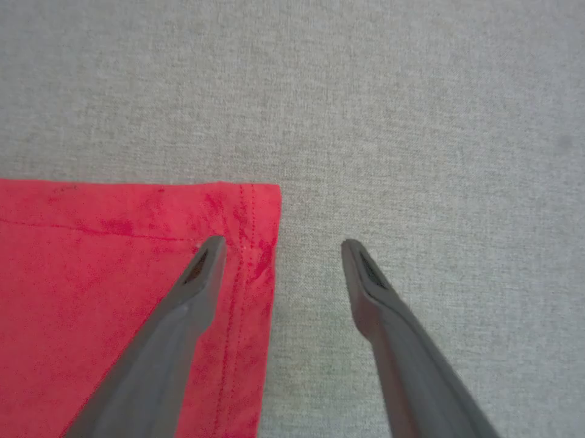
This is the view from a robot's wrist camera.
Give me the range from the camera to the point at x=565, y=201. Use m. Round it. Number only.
0.16
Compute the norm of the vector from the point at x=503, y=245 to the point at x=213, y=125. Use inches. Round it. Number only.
6
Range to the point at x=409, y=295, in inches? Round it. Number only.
6
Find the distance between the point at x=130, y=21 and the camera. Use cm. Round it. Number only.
14
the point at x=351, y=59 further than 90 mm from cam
yes
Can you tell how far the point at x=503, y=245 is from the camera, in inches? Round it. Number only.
6
